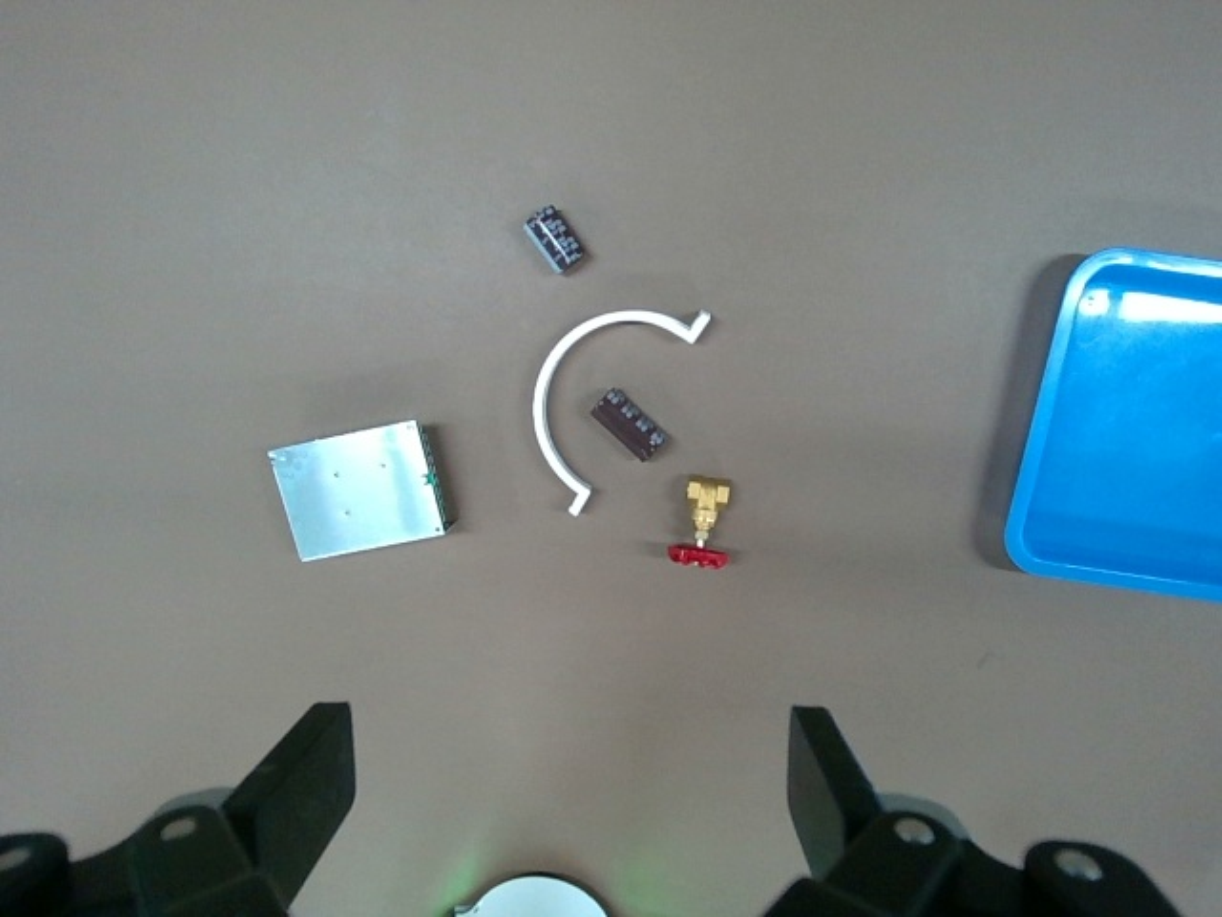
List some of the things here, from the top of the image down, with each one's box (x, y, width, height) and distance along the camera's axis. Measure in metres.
blue plastic tray: [1006, 248, 216, 352]; 0.618 m
white curved plastic hook: [533, 309, 179, 207]; 0.590 m
silver metal box: [269, 420, 182, 142]; 0.616 m
brass valve: [687, 476, 44, 72]; 0.610 m

